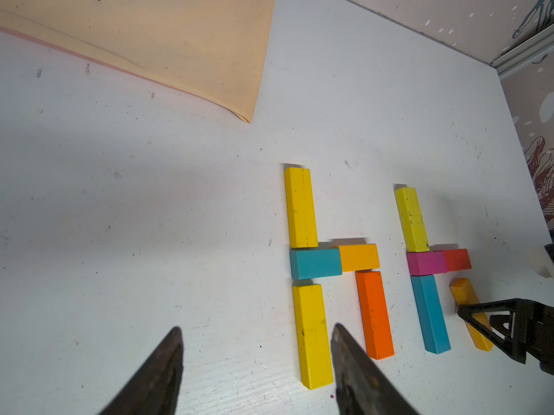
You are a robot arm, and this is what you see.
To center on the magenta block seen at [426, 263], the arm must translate right.
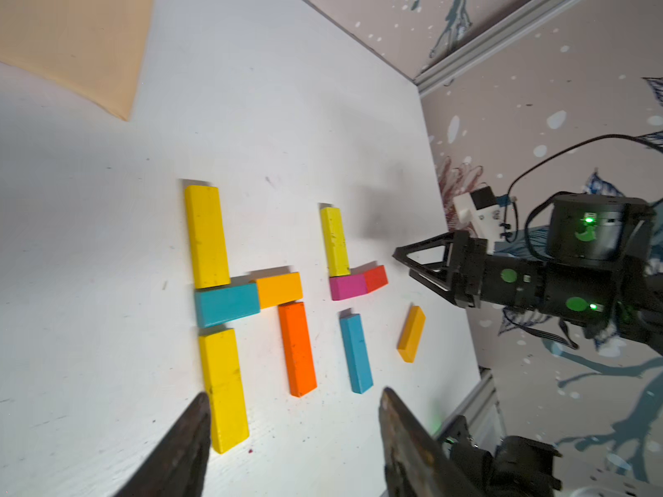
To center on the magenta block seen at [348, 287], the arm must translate right.
